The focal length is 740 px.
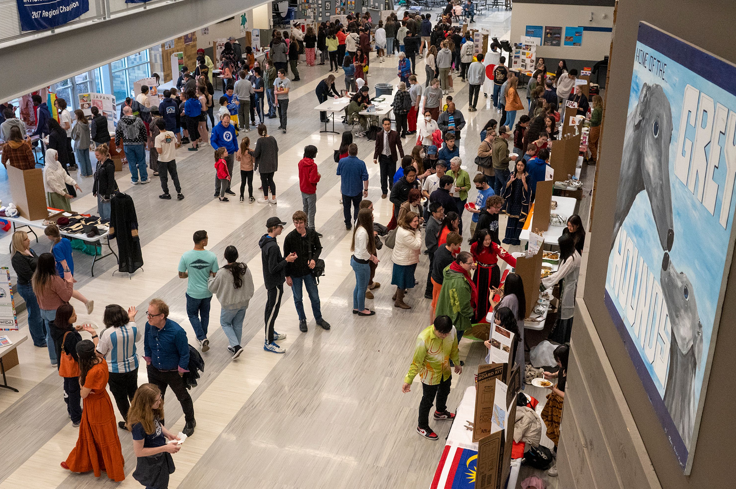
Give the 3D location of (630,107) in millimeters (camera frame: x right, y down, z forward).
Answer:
(1146, -598, 3203)

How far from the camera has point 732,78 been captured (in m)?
2.12

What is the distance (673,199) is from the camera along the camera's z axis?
258 centimetres

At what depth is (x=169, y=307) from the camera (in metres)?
9.58

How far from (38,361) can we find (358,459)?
411cm

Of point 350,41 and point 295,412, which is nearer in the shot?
point 295,412

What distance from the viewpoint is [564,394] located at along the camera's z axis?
18.8 feet

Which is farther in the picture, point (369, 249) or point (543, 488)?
point (369, 249)

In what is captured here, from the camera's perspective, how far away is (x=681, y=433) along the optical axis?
2516 millimetres

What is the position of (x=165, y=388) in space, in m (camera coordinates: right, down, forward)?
(-1.96, 1.39, 7.12)

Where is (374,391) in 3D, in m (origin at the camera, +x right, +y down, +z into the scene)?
(0.07, 1.61, 8.05)

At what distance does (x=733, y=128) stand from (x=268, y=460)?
5.79 metres

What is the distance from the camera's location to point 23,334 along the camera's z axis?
829 cm

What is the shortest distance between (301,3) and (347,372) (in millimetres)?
27021

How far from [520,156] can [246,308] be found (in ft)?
20.1

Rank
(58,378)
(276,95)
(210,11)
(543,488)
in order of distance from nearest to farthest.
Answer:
(543,488) < (58,378) < (210,11) < (276,95)

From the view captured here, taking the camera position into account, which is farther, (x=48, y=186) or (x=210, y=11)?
(x=210, y=11)

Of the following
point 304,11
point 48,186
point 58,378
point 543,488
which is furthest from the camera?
point 304,11

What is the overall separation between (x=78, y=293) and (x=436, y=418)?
4172 mm

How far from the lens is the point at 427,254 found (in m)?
10.6

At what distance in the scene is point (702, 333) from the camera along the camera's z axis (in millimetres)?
2332

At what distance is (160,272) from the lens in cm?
1065

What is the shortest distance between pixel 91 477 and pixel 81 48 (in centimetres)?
553
